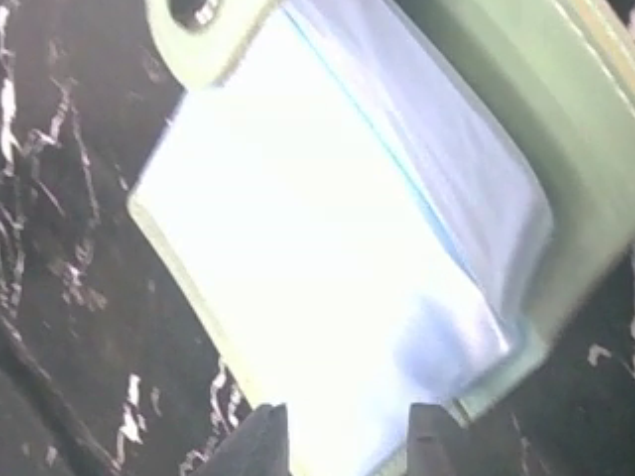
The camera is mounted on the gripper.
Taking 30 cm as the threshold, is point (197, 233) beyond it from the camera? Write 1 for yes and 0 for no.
0
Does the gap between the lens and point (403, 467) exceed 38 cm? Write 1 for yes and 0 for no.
0
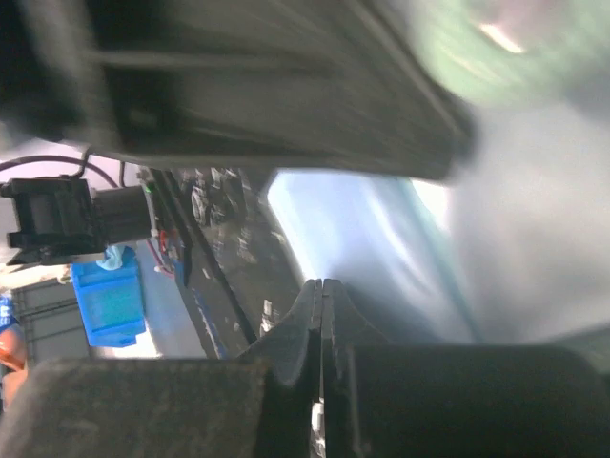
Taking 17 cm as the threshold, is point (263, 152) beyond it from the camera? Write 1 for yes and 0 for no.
0
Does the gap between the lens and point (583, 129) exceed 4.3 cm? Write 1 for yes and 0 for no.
1
